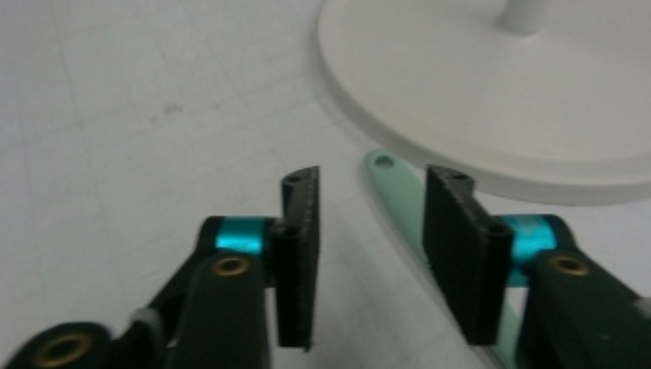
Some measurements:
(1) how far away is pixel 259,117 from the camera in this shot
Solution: 0.185 m
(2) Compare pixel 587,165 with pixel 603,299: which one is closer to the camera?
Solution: pixel 603,299
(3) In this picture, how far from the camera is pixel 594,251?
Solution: 0.139 m
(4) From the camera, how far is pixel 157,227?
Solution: 0.150 m
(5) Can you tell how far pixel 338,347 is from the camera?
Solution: 0.119 m
